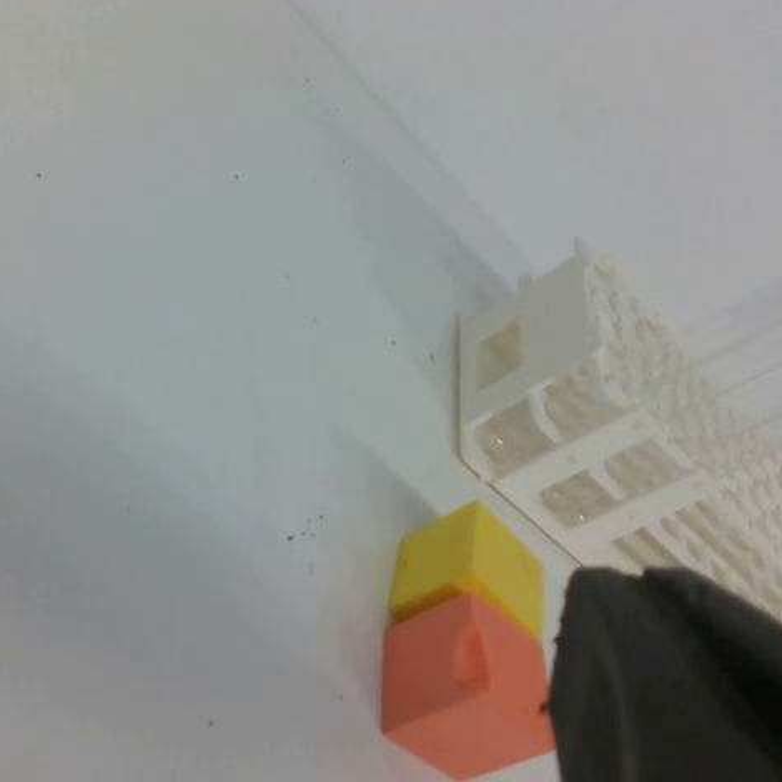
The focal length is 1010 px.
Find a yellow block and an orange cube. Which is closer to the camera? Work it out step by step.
Yellow block: pixel (468, 553), depth: about 31.1 cm
Orange cube: pixel (465, 669), depth: about 28.0 cm
Depths: 28.0 < 31.1
Answer: orange cube
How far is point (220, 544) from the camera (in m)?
0.283
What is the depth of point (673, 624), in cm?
9.7
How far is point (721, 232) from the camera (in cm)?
61.3
